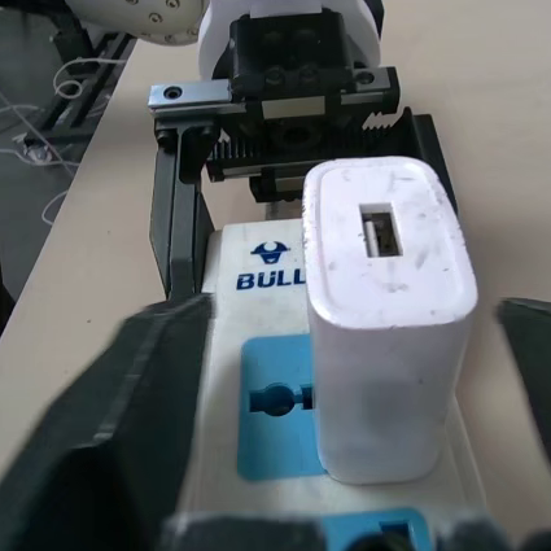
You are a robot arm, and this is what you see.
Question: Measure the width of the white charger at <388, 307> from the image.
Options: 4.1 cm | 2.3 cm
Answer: 2.3 cm

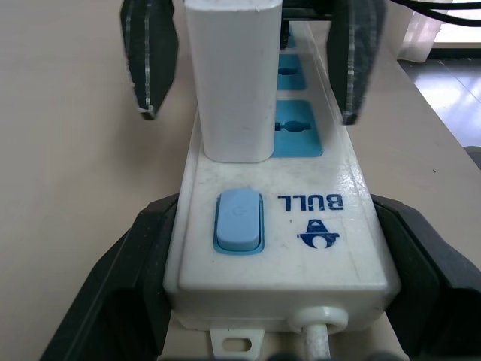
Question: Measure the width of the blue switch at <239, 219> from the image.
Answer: 1.2 cm

